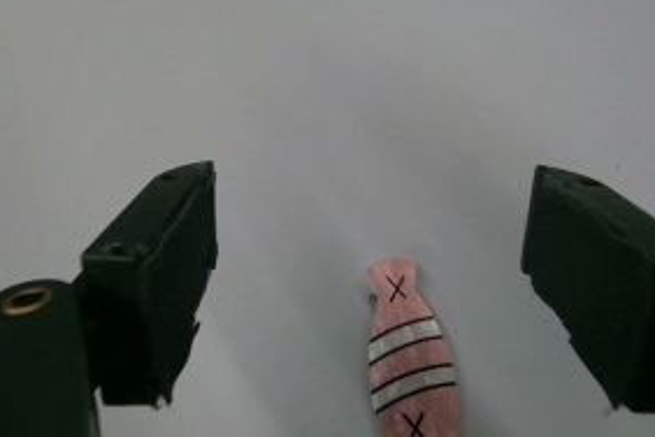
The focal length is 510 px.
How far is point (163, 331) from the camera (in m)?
0.072
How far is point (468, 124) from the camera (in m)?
0.178
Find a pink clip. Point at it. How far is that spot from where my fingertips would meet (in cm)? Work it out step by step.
Where the fingertips would meet: pixel (359, 187), depth: about 11.2 cm
Pink clip: pixel (412, 356), depth: about 13.9 cm
Forward = object depth - fingertip depth = 13.9 - 11.2 = 2.7 cm
Right of the fingertips: about 1.7 cm
Down from the fingertips: about 4.8 cm
Distance = sqrt(forward^2 + right^2 + down^2) = sqrt(2.7^2 + 1.7^2 + 4.8^2) = 5.8 cm
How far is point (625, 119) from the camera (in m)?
0.175
